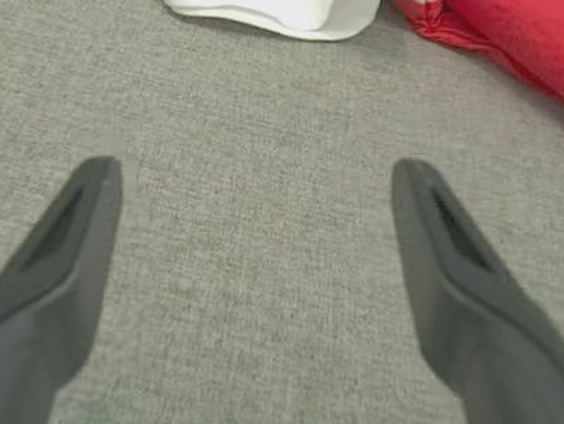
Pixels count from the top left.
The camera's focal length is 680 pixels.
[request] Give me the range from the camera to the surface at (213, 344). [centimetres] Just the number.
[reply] 16
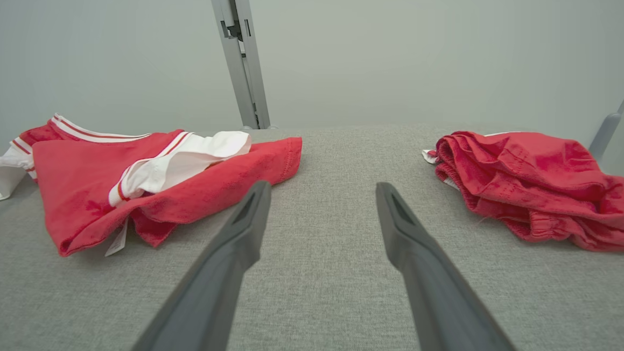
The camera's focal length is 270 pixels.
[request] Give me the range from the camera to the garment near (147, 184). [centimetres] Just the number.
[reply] 23
